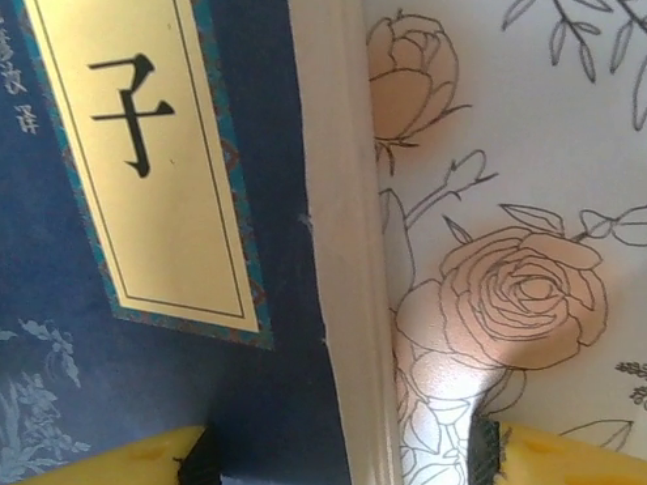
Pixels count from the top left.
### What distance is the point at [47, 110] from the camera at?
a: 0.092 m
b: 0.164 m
a: 0.092 m

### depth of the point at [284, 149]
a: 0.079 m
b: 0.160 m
a: 0.079 m

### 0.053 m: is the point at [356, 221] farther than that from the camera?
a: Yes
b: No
a: Yes

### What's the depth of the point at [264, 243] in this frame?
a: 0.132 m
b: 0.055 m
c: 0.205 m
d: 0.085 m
d: 0.085 m

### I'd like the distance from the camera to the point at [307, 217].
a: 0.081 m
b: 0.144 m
a: 0.081 m

